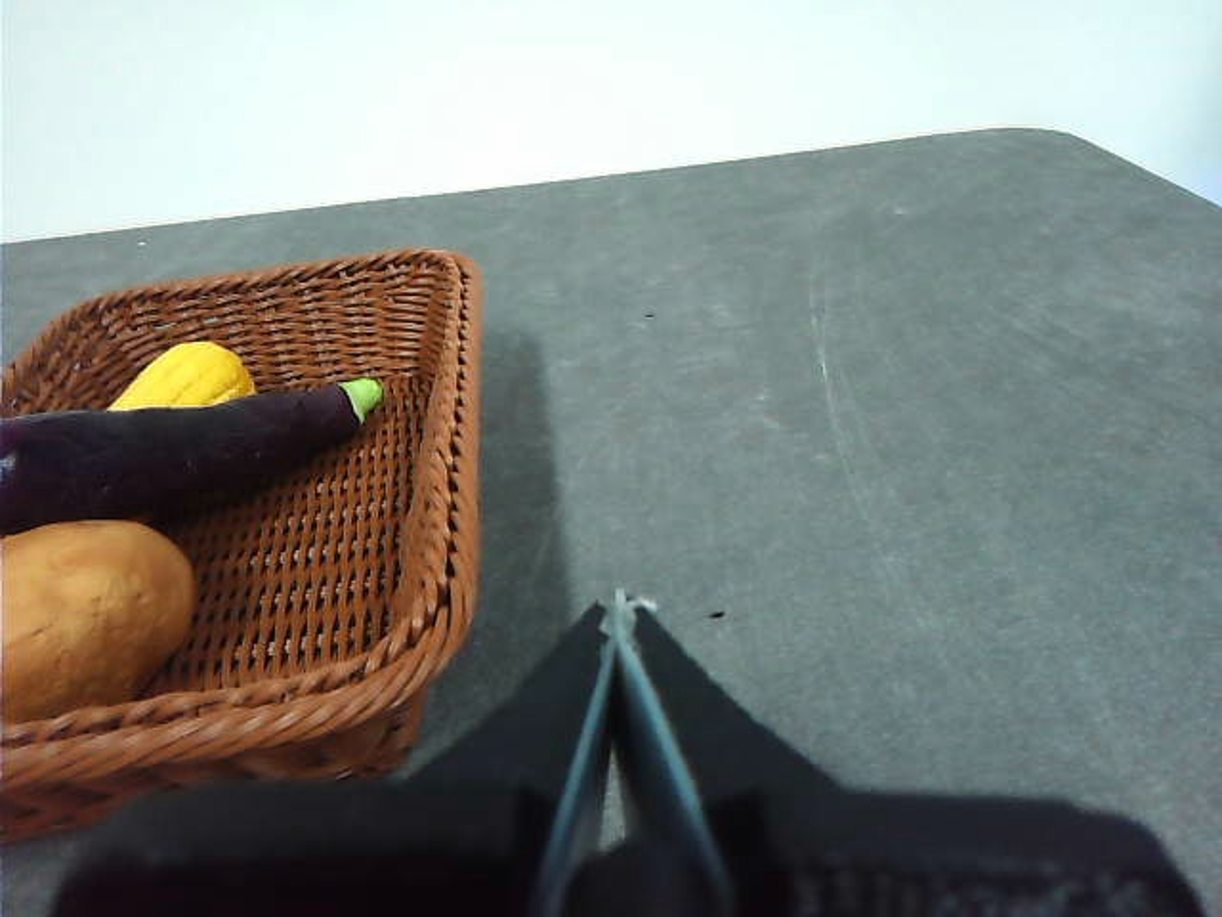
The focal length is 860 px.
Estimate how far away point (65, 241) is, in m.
0.666
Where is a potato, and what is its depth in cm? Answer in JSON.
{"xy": [77, 612], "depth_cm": 23.0}
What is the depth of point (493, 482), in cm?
36.5
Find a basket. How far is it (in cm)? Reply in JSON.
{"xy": [430, 480], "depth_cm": 26.6}
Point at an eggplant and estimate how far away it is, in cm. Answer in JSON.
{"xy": [174, 453], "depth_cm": 29.4}
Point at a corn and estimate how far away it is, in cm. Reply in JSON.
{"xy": [182, 375], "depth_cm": 34.9}
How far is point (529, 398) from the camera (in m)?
0.419
